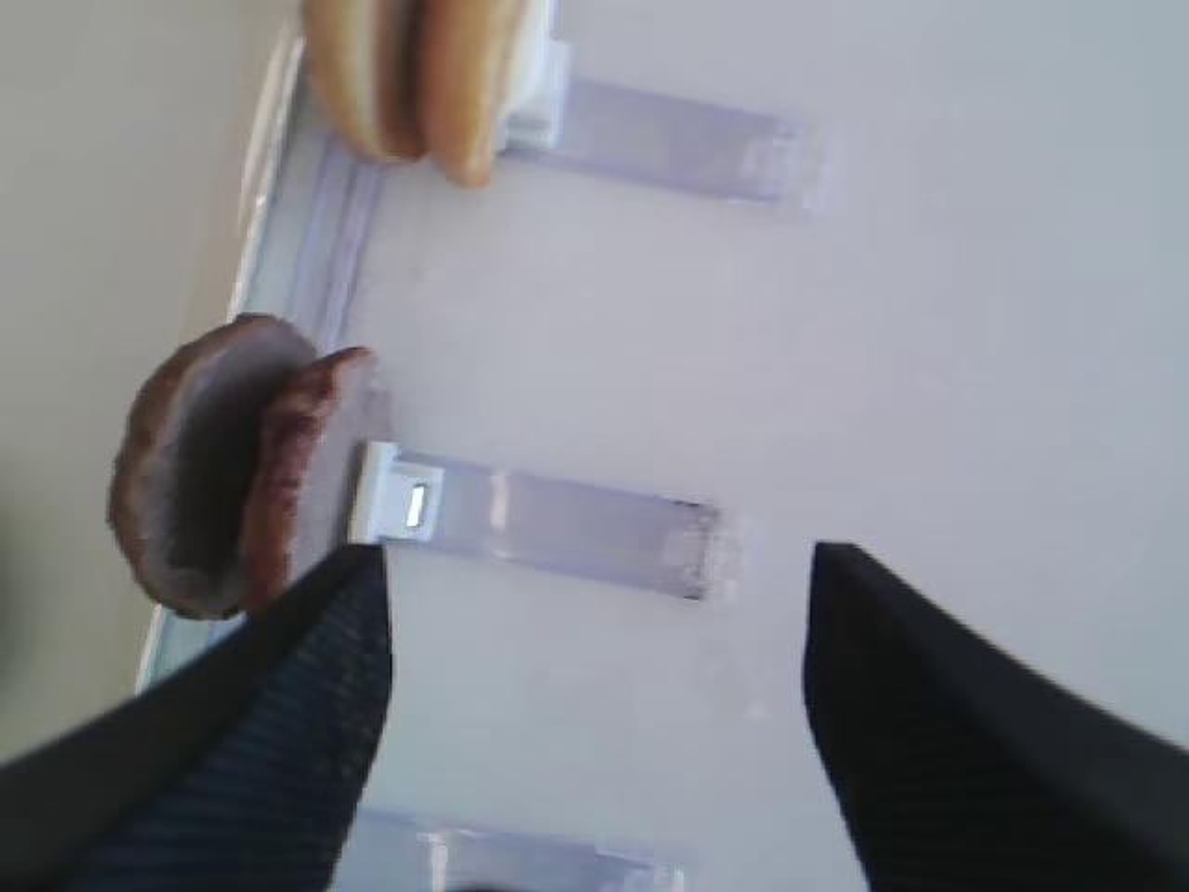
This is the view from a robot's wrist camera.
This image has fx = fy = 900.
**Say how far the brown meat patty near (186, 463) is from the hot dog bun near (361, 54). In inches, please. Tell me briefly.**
Looks like 5.0 inches.

